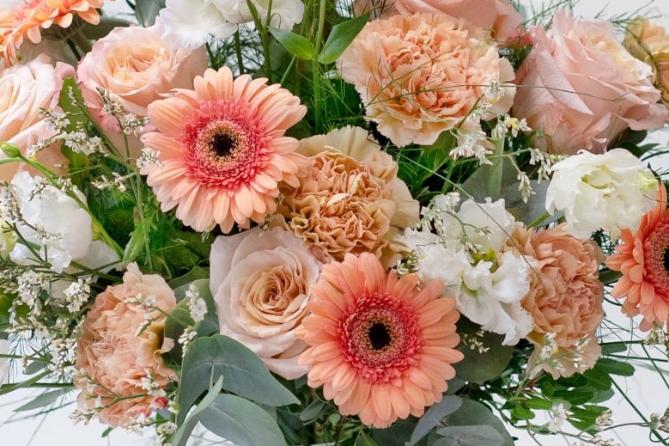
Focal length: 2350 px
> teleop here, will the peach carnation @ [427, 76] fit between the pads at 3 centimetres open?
No.
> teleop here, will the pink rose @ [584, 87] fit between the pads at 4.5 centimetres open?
No.
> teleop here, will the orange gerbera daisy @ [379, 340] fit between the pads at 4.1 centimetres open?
No.
